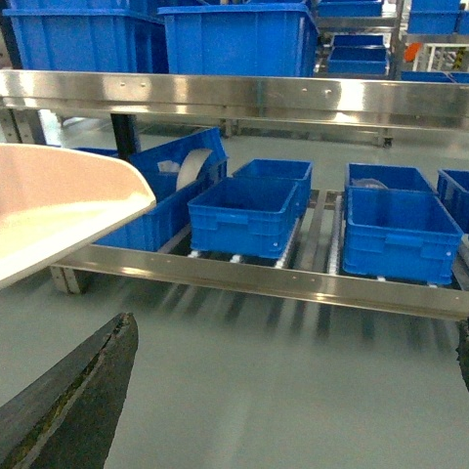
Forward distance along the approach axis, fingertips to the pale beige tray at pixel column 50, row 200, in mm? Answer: 201 mm
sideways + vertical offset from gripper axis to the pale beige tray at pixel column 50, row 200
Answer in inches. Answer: Left: 6.8 in / down: 2.2 in
